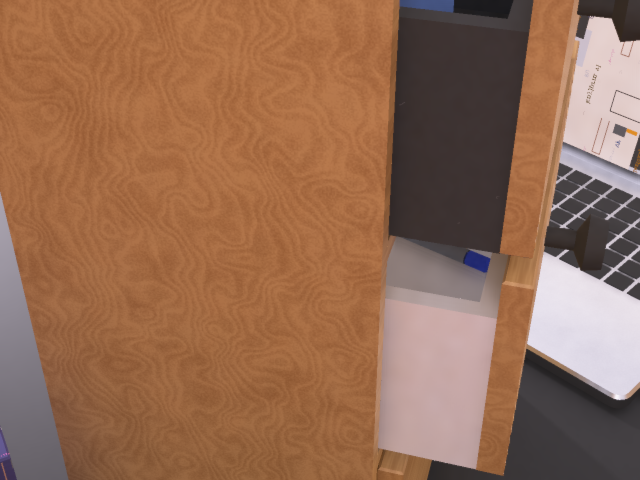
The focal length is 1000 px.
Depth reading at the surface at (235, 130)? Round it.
35 centimetres
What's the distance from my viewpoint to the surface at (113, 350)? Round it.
44 centimetres
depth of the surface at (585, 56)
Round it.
83 centimetres
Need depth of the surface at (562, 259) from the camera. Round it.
75 centimetres
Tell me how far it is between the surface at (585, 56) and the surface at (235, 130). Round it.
55 centimetres
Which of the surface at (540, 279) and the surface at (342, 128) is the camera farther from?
the surface at (540, 279)
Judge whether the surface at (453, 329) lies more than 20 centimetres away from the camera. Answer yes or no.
yes
